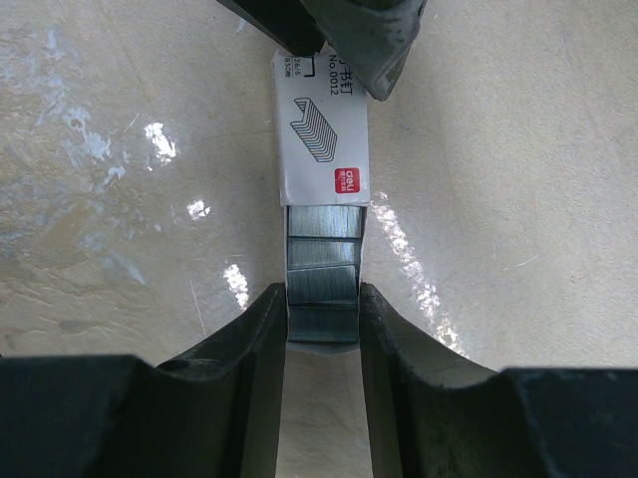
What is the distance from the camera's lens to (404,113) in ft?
0.492

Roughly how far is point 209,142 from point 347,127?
53 mm

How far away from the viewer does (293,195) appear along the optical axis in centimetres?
13.4

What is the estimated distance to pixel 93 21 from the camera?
142 millimetres

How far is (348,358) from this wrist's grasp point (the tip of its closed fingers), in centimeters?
3.0

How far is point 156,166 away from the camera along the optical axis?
0.147 meters

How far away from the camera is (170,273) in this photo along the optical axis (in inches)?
5.90

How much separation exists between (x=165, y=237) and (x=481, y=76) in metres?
0.136

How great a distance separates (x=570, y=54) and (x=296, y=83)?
0.360 ft

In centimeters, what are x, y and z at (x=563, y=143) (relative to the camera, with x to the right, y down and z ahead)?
(9.4, -4.0, 15.4)

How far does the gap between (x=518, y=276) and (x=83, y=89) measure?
0.598 ft

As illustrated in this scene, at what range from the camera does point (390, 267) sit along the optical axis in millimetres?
154

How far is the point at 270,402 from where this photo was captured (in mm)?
96

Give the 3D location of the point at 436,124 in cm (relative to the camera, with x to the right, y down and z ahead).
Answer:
(4.2, -4.6, 15.1)

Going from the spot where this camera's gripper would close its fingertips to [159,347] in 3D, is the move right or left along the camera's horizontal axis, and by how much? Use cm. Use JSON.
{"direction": "left", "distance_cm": 6.4}

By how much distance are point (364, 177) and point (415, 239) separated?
3.6cm

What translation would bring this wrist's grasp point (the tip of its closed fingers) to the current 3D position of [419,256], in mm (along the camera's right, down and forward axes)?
(38, -13, 5)

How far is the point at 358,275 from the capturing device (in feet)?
0.461

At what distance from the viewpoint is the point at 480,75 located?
15.0cm

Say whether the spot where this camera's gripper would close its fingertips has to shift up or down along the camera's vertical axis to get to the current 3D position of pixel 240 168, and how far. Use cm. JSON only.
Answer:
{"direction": "up", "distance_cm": 4.7}

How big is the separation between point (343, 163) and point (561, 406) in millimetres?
110

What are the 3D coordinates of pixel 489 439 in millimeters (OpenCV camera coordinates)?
(15, 18, 36)
